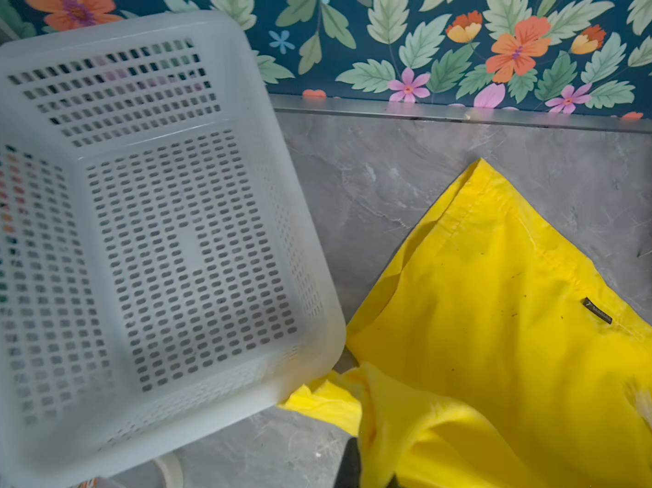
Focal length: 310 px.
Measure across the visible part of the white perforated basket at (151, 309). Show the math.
Real size ≈ 35.8 cm
Edge pixels: (64, 32), (184, 443)
Size in pixels = √((184 − 64)² + (443 − 32)²) = 428 px
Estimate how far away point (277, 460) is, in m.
0.336
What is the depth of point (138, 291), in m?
0.342
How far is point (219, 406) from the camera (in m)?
0.244
